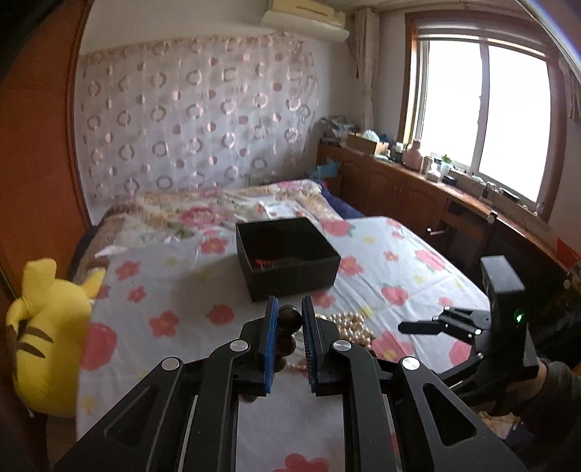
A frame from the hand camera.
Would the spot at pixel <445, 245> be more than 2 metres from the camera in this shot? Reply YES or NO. NO.
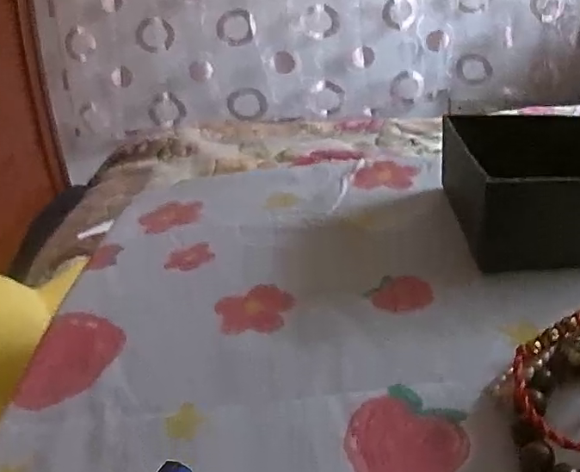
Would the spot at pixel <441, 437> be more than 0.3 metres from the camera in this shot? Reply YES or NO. NO.
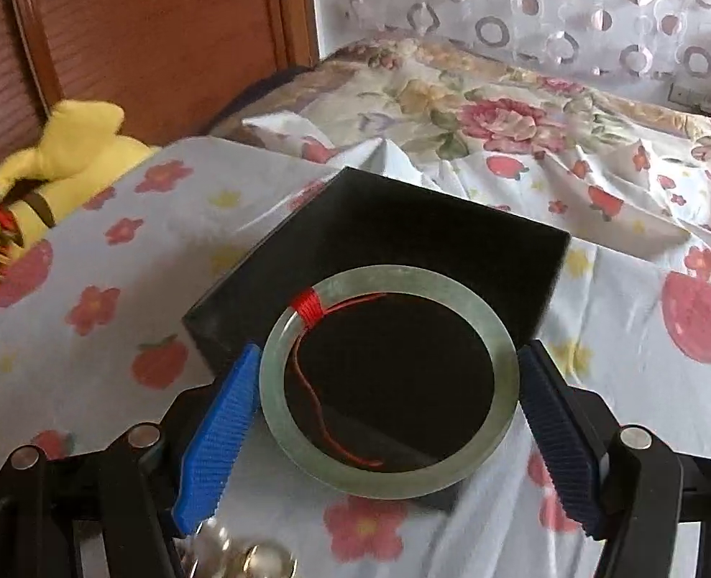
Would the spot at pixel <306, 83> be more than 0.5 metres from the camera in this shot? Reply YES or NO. YES.
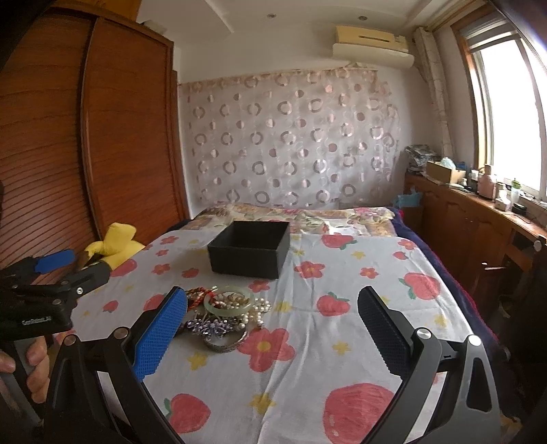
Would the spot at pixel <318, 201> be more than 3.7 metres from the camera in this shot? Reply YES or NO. NO.
